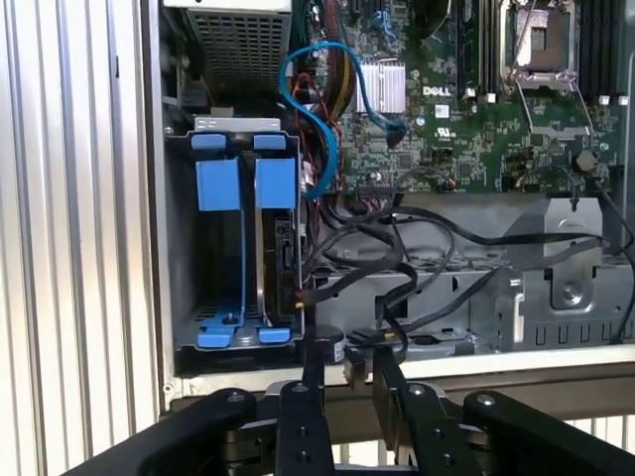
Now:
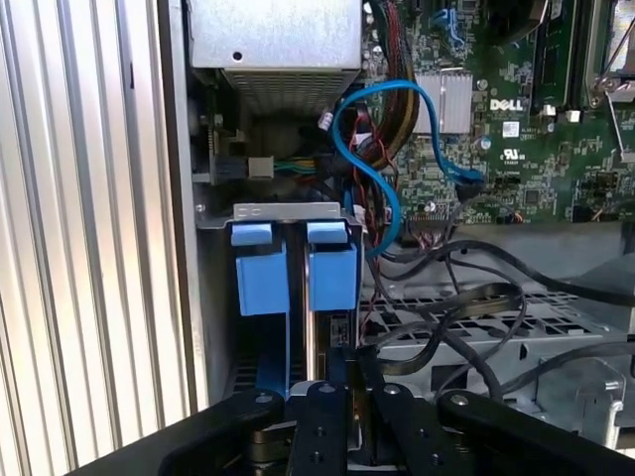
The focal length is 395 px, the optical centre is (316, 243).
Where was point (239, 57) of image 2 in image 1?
[199, 1]
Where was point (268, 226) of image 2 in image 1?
[222, 136]
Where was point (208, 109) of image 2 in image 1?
[177, 50]
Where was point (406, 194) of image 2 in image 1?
[355, 165]
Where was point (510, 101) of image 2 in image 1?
[439, 88]
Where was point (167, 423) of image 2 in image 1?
[136, 385]
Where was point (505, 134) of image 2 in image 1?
[437, 115]
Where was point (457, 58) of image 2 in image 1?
[393, 52]
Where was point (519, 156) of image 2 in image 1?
[450, 134]
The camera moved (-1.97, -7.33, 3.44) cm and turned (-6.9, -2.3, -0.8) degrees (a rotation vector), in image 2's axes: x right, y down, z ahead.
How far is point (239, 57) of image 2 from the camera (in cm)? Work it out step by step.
Same point in image 1: (199, 1)
Lens distortion: small
Corrected for the turn = (199, 1) rotated by (6.9, 2.3, 0.8) degrees = (211, -68)
Parallax in y = -68 − 57 = -125 px
Pixels from centre = -68 − 243 = -311 px
Depth = (focal length × move down − pixels from centre × move ahead) / parallax = (395 × (-7.33) − (-311) × 3.44) / (-125) = (-2895.35 − (-1069.84)) / (-125) = -1825.51 / (-125) = 14.6 cm
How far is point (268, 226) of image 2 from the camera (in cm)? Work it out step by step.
Same point in image 1: (222, 136)
Lens distortion: small
Corrected for the turn = (222, 136) rotated by (6.9, 2.3, 0.8) degrees = (237, 83)
Parallax in y = 83 − 226 = -143 px
Pixels from centre = 83 − 243 = -160 px
Depth = (focal length × move down − pixels from centre × move ahead) / parallax = (395 × (-7.33) − (-160) × 3.44) / (-143) = (-2895.35 − (-550.4)) / (-143) = -2344.95 / (-143) = 16.4 cm
